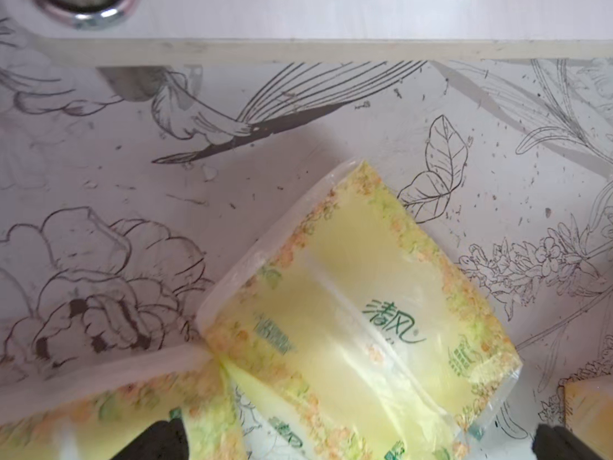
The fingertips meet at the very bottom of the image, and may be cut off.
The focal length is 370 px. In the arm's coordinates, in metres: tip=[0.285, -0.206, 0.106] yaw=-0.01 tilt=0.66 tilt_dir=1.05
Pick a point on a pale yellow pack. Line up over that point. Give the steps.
Pale yellow pack: at (353, 335)
Going straight down, the gripper lands at: (310, 381)
Offset right in the picture: about 0.020 m
Offset up in the picture: about 0.016 m
Picture right, in the arm's axes = (cos(yaw), sin(yaw)) = (cos(-0.01), sin(-0.01)) = (1.000, -0.010)
Picture up, in the arm's axes = (-sin(yaw), cos(yaw)) = (0.010, 1.000)
Move = offset right * picture right + offset up * picture up = 0.020 * (1.000, -0.010) + 0.016 * (0.010, 1.000) = (0.020, 0.016) m
New position = tip + move = (0.285, -0.206) + (0.020, 0.016) = (0.305, -0.190) m
Length of the move = sqrt(0.020^2 + 0.016^2) = 0.026 m
Lined up already (within 0.02 m)? 0.026 >= 0.02, so no
